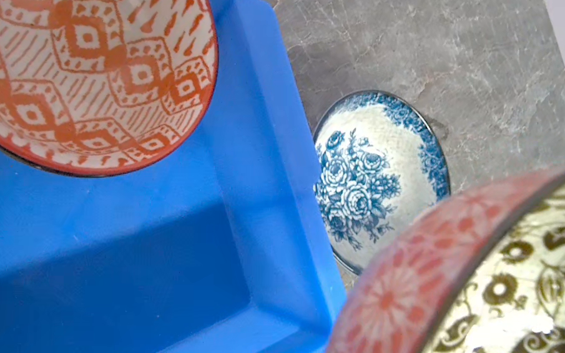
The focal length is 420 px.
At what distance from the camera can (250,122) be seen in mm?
217

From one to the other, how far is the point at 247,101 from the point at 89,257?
0.125 metres

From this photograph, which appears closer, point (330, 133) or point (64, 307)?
point (64, 307)

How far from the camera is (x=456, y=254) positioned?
70 millimetres

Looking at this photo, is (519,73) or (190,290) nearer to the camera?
(190,290)

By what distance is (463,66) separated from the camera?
405mm

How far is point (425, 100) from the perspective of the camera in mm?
377

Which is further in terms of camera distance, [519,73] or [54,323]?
[519,73]

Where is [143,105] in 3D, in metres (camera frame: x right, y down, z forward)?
(-0.072, -0.035, 0.218)

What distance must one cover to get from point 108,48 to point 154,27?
0.085ft

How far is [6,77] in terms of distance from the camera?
0.184 m

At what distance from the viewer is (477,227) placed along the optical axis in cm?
7.3

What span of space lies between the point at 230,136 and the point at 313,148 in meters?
0.058

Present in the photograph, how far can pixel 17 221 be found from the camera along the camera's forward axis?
9.04 inches

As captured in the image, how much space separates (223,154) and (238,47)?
0.237 feet

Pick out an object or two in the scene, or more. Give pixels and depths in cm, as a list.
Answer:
- red-patterned bowl (62, 12): 20.5 cm

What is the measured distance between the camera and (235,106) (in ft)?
0.741

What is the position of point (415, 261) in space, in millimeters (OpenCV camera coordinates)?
(24, 14, 76)
